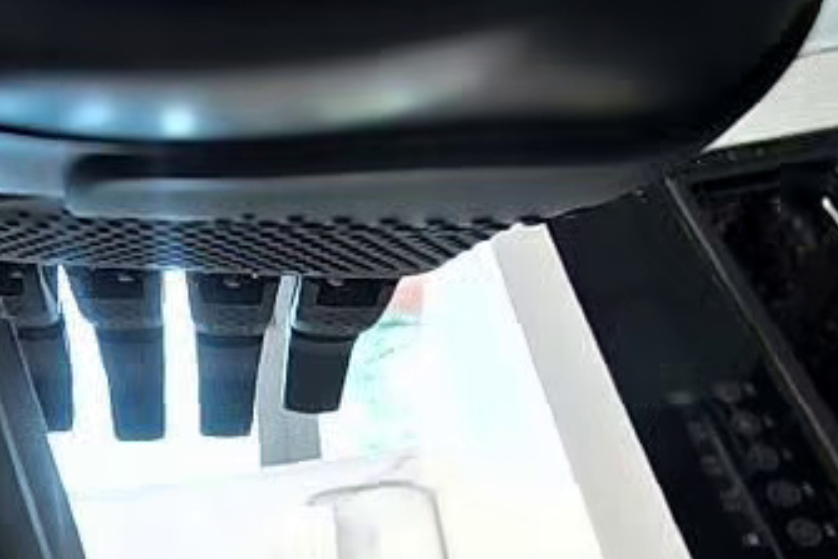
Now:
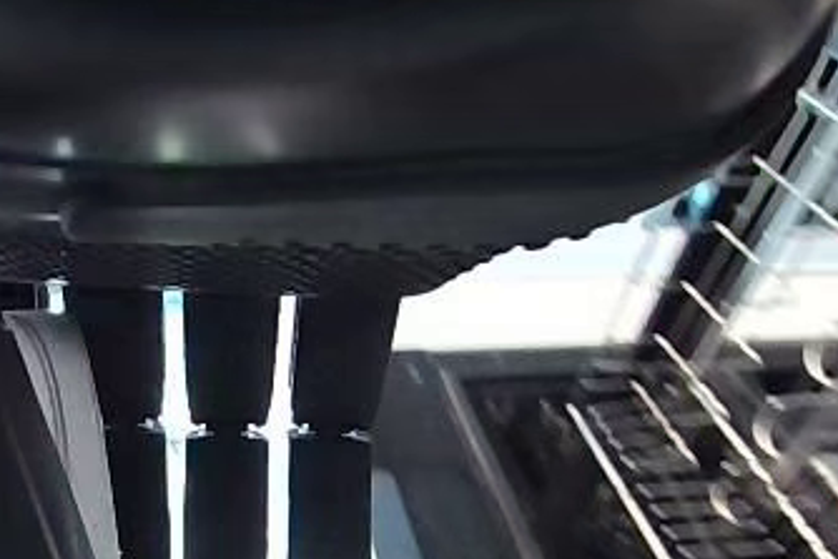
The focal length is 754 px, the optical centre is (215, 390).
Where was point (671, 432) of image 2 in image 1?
out of view
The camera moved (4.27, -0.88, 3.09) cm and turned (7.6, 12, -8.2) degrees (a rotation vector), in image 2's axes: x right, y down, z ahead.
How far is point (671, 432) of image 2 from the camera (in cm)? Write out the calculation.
Match in image 1: out of view, so can't triangulate
Depth ≈ 54.9 cm
